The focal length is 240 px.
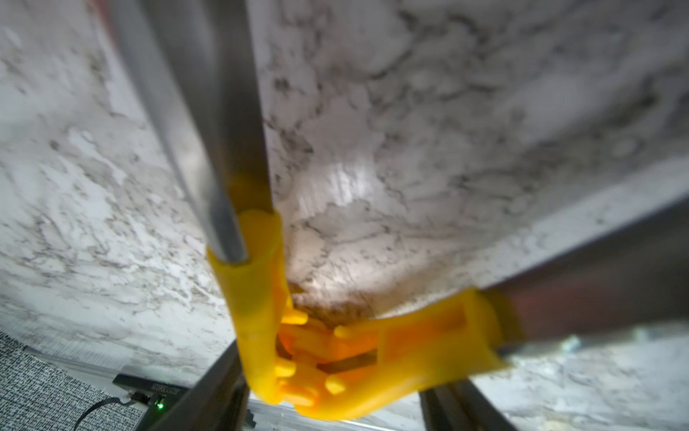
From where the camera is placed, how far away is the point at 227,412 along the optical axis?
3.10 inches

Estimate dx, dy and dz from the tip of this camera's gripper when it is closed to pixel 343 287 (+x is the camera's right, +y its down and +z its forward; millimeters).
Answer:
(2, -21, 2)

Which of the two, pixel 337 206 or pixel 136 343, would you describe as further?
pixel 136 343

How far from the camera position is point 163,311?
0.15 m

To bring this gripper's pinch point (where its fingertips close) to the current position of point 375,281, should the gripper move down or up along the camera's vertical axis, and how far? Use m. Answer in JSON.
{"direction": "up", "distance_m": 0.025}

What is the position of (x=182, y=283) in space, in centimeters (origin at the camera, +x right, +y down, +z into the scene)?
(-8.0, 3.6, 12.5)

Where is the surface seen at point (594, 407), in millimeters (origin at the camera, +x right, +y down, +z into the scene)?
(121, 86, 113)

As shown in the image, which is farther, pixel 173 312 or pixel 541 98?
pixel 173 312

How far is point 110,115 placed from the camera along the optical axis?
0.07 metres

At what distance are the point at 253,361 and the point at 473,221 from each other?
0.07 m

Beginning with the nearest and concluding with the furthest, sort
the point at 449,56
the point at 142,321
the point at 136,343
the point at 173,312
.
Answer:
the point at 449,56 < the point at 173,312 < the point at 142,321 < the point at 136,343

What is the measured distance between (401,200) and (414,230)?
0.01m

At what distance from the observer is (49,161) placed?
89 millimetres

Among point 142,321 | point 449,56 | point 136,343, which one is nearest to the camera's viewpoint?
point 449,56

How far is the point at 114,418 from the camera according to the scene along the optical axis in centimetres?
48.2

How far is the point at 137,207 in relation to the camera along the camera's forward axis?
3.70 inches

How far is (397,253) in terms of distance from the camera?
7.9 cm

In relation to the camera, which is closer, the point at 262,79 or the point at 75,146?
the point at 262,79

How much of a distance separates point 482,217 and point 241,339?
0.239ft

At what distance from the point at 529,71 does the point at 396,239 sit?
1.89 inches

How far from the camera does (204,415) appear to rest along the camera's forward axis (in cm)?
6.2

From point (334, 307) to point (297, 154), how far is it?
2.73 inches

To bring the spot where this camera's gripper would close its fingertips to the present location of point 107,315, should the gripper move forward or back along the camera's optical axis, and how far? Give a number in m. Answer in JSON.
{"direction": "forward", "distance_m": 0.087}

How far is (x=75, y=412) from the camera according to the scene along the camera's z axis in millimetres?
451

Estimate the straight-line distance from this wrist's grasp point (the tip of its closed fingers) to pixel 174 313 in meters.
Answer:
0.12

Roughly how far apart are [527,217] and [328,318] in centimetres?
8.7

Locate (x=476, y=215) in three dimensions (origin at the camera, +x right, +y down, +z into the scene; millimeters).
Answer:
(38, 1, 65)
